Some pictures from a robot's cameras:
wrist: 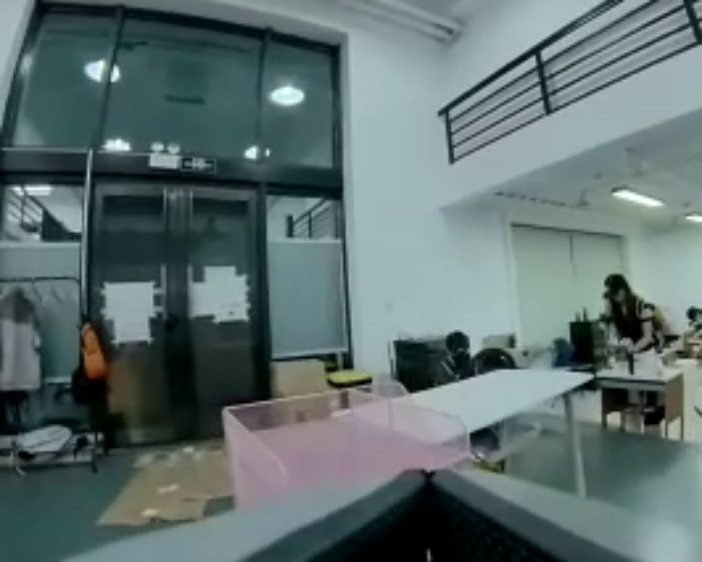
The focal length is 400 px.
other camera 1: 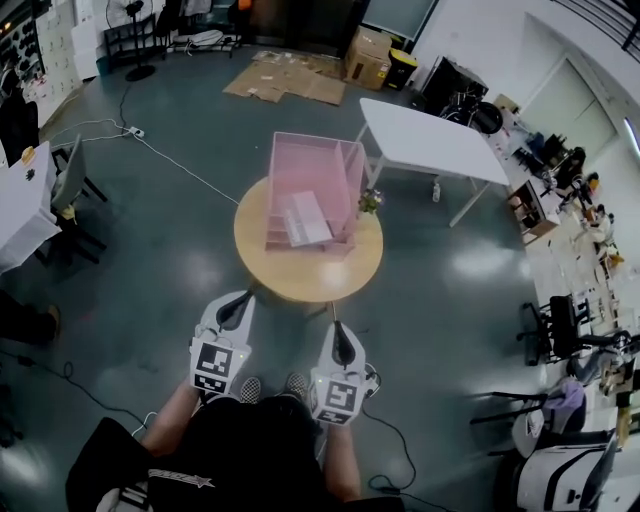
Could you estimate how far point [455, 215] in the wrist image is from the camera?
4.69 m
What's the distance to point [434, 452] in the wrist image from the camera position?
0.50 m
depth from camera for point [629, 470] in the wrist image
1.95 m
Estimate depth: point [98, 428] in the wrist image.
3.21 m
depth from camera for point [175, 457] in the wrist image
3.12 m
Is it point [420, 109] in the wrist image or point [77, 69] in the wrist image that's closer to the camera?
point [77, 69] in the wrist image
